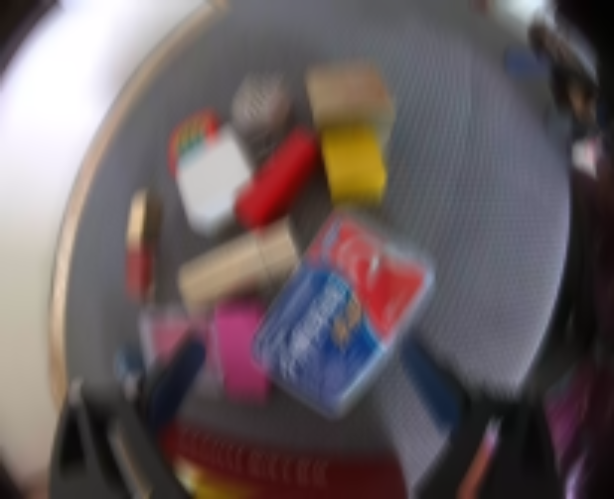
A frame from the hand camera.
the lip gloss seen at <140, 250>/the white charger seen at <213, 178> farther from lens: the lip gloss
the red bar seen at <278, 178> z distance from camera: 0.138 meters
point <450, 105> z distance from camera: 0.149 meters
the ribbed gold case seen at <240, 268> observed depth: 0.151 meters
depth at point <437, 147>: 0.151 meters
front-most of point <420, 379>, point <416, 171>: point <420, 379>
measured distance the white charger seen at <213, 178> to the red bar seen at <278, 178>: 0.046 meters
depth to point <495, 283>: 0.138 meters
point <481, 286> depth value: 0.140 meters
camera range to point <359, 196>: 0.149 meters
